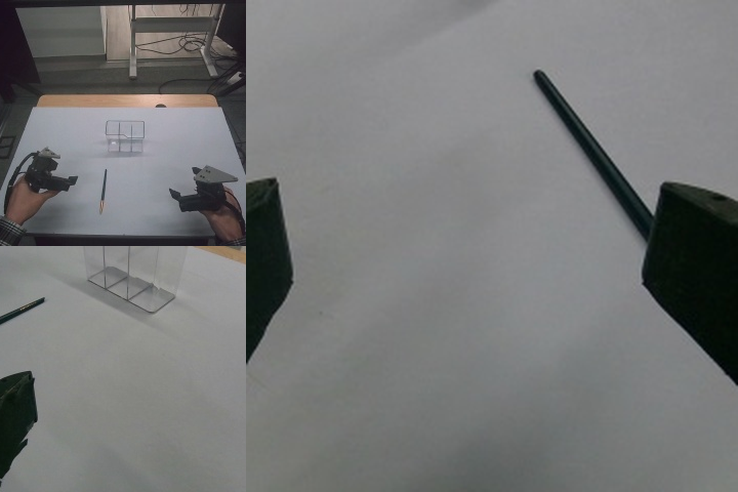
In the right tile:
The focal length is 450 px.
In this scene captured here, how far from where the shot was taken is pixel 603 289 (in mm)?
202

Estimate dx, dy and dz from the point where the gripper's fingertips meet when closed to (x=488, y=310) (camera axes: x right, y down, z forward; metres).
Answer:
(0.006, 0.032, 0.081)

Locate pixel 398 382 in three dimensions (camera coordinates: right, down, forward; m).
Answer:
(-0.037, 0.054, 0.173)

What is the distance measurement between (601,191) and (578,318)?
61 millimetres

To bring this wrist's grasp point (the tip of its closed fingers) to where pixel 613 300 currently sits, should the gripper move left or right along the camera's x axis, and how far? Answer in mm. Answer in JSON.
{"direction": "right", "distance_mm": 60}

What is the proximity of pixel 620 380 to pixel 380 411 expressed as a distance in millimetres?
100

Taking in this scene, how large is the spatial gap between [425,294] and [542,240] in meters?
0.057

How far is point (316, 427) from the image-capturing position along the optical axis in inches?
6.38

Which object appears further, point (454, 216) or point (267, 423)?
point (454, 216)

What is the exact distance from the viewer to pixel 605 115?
0.226 meters

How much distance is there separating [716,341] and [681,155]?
163mm

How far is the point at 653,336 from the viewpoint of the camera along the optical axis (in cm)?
20.1

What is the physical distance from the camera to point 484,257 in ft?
0.637

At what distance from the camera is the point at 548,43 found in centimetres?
23.1

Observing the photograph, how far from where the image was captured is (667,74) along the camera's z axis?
0.789 feet

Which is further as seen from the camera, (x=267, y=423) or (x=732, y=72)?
(x=732, y=72)

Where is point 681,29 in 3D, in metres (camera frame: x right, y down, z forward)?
(0.101, -0.116, 0.250)

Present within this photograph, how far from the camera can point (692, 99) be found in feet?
0.785

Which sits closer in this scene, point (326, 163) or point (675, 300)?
point (675, 300)

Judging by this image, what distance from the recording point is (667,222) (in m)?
0.098

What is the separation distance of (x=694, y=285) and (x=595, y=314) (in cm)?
10.9

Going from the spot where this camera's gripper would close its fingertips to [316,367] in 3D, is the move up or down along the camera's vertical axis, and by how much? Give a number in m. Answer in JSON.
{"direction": "down", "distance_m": 0.052}

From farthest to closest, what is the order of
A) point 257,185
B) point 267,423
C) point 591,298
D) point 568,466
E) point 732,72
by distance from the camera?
point 732,72
point 591,298
point 568,466
point 267,423
point 257,185

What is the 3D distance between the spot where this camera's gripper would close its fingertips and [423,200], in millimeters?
92

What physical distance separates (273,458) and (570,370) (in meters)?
0.121

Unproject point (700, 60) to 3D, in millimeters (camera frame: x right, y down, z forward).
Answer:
(109, -98, 247)

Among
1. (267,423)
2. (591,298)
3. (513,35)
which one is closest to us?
(267,423)
